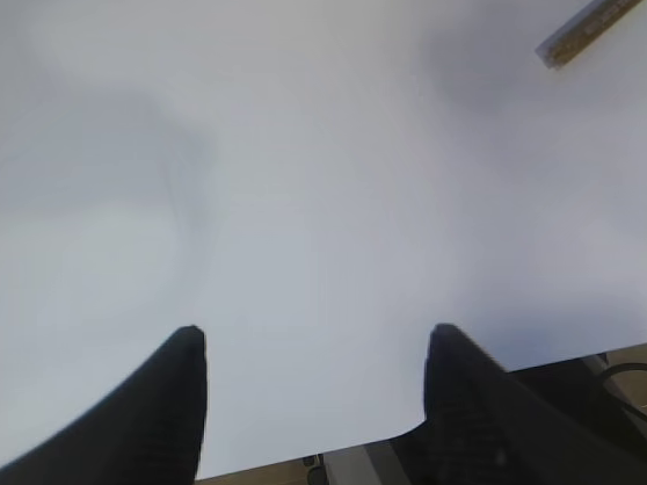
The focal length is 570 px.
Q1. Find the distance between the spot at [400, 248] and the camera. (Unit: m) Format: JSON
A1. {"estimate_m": 0.337}

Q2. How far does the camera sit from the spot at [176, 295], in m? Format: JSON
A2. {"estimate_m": 0.326}

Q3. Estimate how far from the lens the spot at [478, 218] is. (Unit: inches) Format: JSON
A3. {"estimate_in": 13.4}

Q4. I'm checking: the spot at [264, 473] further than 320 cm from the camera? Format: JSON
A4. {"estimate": false}

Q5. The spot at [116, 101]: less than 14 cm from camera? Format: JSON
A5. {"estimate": false}

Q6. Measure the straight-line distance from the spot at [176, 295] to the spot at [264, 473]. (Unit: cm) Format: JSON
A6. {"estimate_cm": 112.4}

